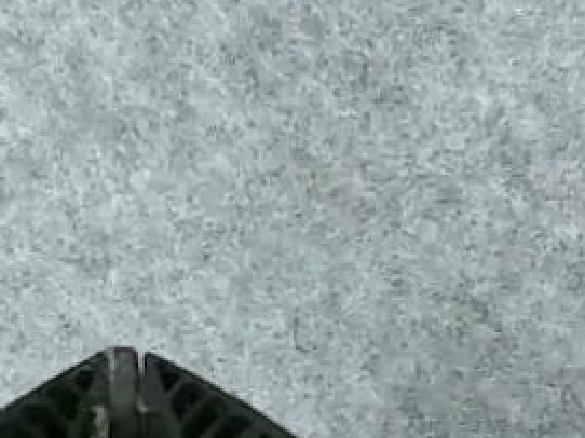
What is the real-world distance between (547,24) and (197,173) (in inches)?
3.02

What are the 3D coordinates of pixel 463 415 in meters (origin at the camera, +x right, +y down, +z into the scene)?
(0.034, 0.040, 0.205)

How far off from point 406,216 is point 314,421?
0.153ft

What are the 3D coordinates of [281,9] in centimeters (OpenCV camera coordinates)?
(-0.2, -4.4, 20.7)

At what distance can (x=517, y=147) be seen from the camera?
0.20 m

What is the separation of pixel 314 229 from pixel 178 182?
0.100 ft

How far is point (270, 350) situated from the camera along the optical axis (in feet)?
0.68

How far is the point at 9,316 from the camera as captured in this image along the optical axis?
0.687 feet

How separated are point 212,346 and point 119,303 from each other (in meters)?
0.02

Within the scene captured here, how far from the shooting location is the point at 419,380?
0.21 metres

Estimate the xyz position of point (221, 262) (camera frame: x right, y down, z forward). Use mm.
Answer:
(-15, 9, 208)

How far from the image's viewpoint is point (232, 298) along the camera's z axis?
207 mm

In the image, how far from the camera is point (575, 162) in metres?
0.20

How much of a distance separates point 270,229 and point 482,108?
49 millimetres

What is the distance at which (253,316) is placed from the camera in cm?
20.7

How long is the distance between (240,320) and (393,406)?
0.04 m

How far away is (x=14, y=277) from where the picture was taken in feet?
0.69

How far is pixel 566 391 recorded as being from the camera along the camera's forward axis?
20.4 cm
